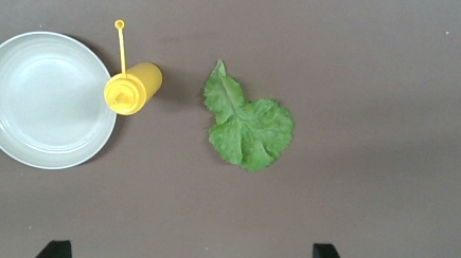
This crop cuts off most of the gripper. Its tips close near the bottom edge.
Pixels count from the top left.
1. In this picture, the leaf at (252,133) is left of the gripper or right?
Hmm, right.
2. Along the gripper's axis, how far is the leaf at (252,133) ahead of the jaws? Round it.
Estimated 0.44 m.
